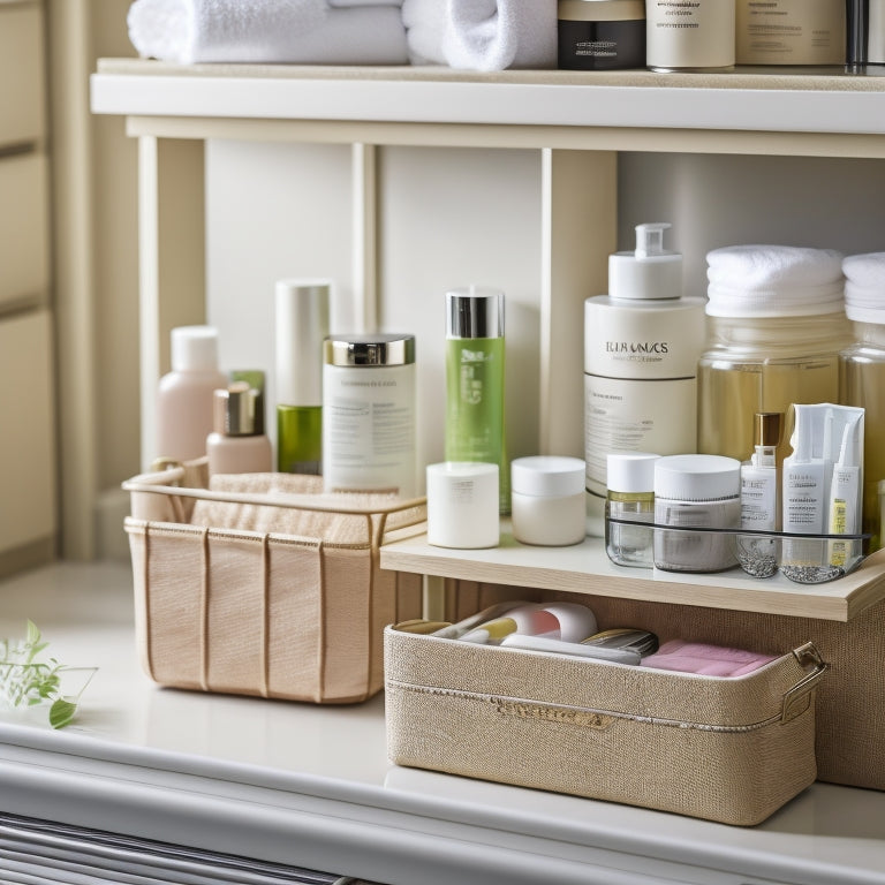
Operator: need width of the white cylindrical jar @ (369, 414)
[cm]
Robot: Around 6.0 centimeters
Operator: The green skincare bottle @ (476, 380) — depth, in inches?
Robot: Around 59.4 inches
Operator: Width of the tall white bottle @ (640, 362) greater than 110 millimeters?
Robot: Nope
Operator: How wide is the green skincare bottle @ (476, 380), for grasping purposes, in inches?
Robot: Around 1.4 inches
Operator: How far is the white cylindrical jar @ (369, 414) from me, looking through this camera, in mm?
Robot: Around 1526 millimeters
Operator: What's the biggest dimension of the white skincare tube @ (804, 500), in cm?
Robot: Around 10.1 centimeters
